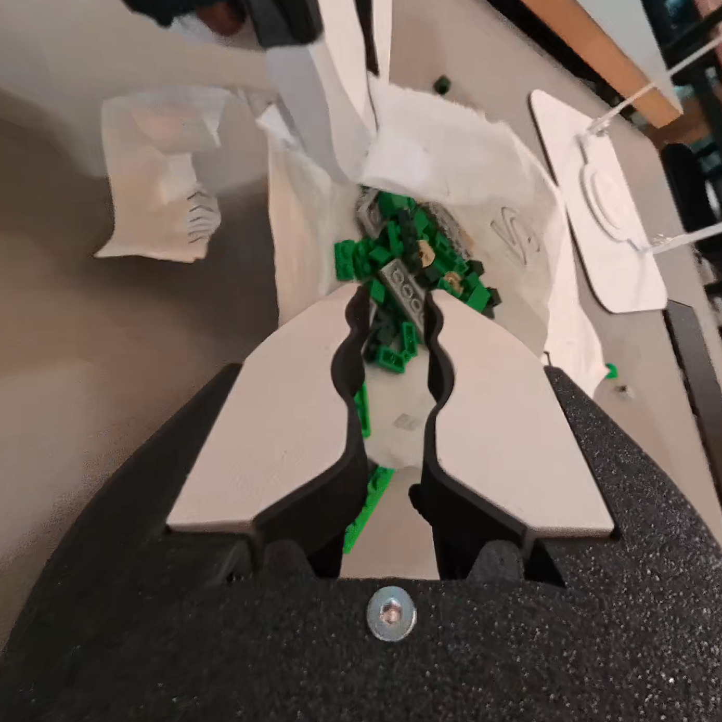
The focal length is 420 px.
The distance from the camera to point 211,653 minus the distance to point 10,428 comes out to -7.3 cm.
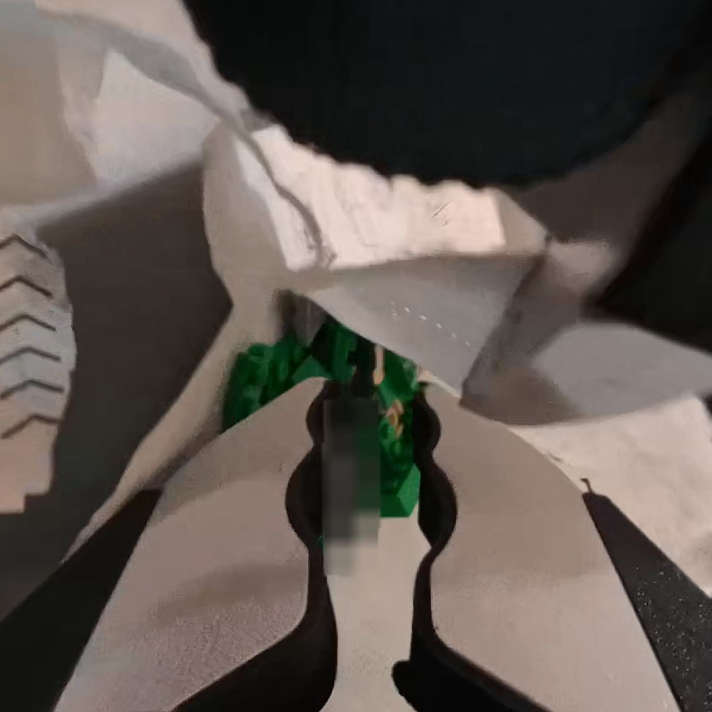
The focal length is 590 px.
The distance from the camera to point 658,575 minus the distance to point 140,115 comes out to -5.7 cm.
